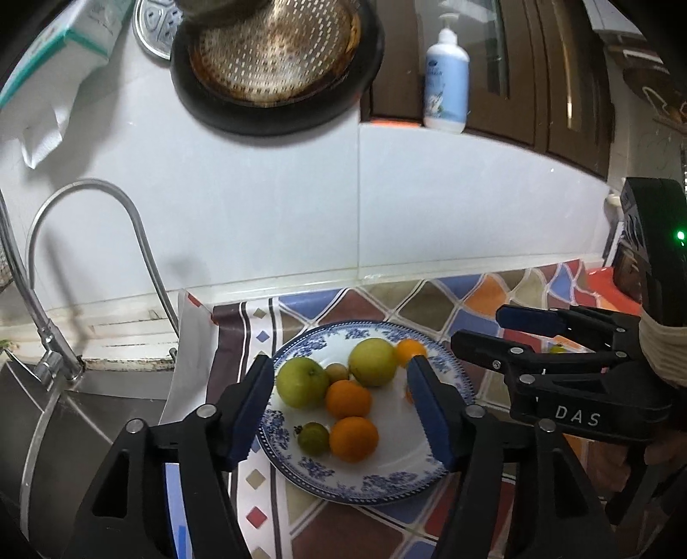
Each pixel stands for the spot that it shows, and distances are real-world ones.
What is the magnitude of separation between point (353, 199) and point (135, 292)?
335 mm

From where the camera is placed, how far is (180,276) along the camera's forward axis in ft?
1.01

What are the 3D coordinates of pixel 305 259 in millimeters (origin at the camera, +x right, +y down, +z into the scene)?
(-44, -42, 332)

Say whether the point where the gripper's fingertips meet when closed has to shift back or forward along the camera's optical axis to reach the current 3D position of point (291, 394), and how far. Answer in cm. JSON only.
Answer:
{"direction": "forward", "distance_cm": 8.6}

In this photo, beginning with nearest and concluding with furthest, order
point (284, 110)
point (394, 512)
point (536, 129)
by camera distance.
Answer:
point (394, 512)
point (284, 110)
point (536, 129)

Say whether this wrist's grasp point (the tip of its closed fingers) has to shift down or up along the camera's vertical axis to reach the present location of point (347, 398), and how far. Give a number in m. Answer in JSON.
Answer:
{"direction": "down", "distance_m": 0.054}

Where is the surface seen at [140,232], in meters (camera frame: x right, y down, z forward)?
(-0.176, -0.053, 0.179)

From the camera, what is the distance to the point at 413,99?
29.3 cm

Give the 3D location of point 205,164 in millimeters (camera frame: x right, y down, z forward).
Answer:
(-151, -142, 243)

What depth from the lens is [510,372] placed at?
0.10 m

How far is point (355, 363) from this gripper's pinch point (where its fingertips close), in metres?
0.12

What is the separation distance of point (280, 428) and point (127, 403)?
22.7 cm

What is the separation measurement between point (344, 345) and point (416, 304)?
12.0cm

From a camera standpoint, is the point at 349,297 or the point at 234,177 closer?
the point at 234,177

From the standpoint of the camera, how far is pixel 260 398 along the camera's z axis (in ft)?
0.31

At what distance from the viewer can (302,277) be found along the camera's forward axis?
13.54 inches

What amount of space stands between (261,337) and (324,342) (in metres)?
0.08

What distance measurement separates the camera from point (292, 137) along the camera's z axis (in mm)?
247

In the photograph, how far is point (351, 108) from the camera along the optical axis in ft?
0.78

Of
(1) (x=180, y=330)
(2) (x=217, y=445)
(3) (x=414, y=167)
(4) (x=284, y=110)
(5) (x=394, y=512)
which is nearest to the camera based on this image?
(2) (x=217, y=445)

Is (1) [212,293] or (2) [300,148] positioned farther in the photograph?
(1) [212,293]

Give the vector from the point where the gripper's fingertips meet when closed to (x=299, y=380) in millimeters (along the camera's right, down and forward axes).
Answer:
(-35, 42, 89)

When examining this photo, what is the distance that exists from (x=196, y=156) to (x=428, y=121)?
0.29 metres

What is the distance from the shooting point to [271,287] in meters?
0.34

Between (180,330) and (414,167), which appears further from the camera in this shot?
(414,167)

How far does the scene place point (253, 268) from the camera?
1.067ft

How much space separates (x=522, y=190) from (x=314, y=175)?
324 mm
